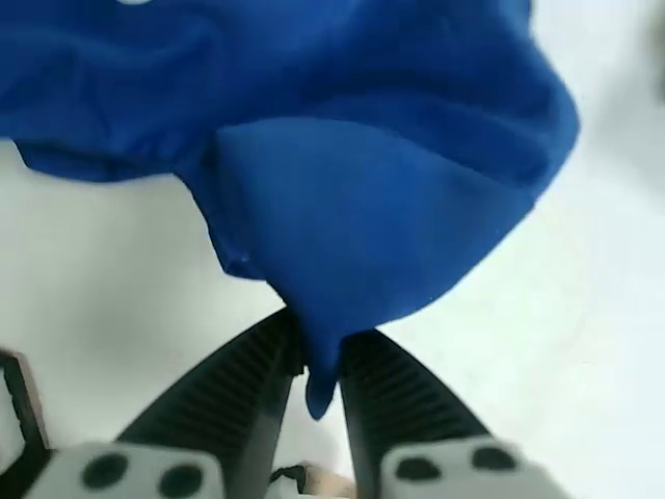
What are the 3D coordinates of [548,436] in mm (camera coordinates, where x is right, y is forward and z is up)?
(122, 261, -107)

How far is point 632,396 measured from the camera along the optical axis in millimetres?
253

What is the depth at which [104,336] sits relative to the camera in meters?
0.256

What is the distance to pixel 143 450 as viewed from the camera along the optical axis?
0.246 feet

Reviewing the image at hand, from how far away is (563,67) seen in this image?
0.699 ft

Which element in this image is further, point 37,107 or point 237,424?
point 37,107

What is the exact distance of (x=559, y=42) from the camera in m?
0.211

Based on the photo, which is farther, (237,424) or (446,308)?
(446,308)

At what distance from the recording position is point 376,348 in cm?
11.6

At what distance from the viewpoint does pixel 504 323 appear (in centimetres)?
24.5

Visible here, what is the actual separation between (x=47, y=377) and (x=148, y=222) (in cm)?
11.0

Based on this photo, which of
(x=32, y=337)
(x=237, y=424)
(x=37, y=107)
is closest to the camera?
(x=237, y=424)

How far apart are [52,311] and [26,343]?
26mm

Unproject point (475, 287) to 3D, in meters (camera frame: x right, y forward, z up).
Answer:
(0.076, 0.241, -0.023)

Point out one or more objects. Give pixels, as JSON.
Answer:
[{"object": "blue shirt", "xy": [364, 208]}]

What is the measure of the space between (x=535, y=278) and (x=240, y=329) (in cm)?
15.5

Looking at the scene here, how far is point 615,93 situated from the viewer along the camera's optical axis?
0.215 m

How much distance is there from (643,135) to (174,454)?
23.8cm
